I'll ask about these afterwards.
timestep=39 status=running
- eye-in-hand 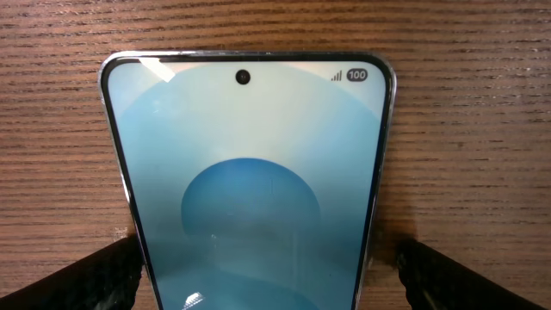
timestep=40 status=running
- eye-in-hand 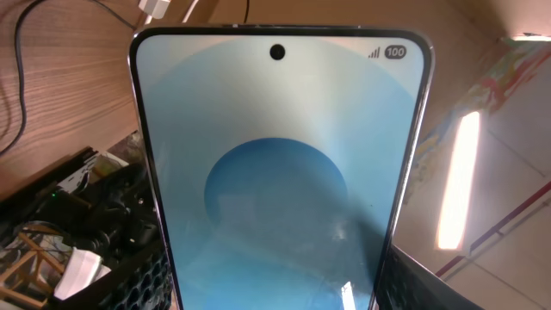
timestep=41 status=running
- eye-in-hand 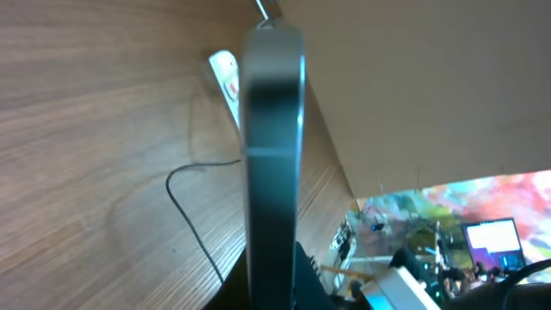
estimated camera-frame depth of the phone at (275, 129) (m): 0.049
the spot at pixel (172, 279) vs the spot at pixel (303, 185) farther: spot at pixel (303, 185)
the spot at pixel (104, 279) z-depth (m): 0.344
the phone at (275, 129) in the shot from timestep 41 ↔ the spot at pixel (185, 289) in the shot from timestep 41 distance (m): 0.451
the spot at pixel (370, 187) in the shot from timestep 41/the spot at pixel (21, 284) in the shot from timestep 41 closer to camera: spot at pixel (21, 284) in the shot from timestep 41
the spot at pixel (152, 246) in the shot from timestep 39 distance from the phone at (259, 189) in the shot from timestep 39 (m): 0.041
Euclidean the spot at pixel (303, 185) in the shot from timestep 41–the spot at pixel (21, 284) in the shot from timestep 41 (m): 0.578
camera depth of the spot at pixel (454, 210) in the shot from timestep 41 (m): 2.160
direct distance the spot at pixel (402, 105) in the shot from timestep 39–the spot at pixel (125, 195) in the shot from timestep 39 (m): 0.089
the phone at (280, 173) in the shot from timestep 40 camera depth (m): 0.079
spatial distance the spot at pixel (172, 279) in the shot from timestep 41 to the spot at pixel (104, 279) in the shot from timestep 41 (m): 0.095
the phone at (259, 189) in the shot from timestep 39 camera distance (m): 0.079
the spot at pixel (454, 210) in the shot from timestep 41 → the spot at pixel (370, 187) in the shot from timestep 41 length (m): 1.640
